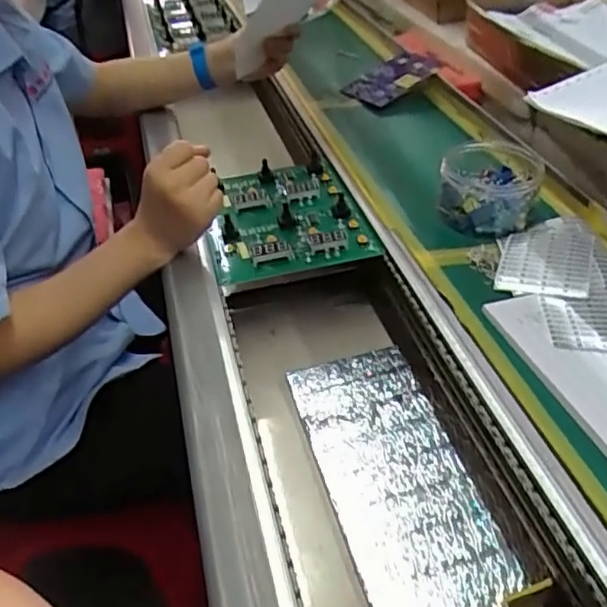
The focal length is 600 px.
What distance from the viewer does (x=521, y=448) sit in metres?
0.413

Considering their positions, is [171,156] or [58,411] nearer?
[171,156]

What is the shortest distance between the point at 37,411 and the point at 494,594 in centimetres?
47.4

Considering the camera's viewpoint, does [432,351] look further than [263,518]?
Yes

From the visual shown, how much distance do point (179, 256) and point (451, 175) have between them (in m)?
0.286

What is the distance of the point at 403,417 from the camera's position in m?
0.559

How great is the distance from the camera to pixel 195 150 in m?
0.578

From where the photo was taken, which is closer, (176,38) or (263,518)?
(263,518)

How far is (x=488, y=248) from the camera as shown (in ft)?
1.850

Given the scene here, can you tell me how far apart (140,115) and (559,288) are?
2.149 feet

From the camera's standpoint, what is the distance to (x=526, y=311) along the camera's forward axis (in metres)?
0.497

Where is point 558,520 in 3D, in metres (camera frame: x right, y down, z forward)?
(0.159, 0.136, 0.374)

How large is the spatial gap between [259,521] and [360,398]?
0.749 ft

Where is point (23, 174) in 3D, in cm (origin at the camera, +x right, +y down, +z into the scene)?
(-28.0, -12.9, 59.8)

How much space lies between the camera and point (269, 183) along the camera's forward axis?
714 millimetres

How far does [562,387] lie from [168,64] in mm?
789

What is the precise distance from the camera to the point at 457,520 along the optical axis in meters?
0.480

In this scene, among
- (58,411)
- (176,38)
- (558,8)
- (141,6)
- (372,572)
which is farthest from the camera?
(141,6)

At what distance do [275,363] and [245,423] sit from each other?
27.1 cm

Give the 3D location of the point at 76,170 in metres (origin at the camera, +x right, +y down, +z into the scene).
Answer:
(-0.296, -0.174, 0.780)

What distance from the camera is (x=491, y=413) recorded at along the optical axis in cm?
43.9

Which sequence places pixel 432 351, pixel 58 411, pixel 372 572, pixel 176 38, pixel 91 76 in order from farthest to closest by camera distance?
pixel 176 38 → pixel 91 76 → pixel 58 411 → pixel 432 351 → pixel 372 572

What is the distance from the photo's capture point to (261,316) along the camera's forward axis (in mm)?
693
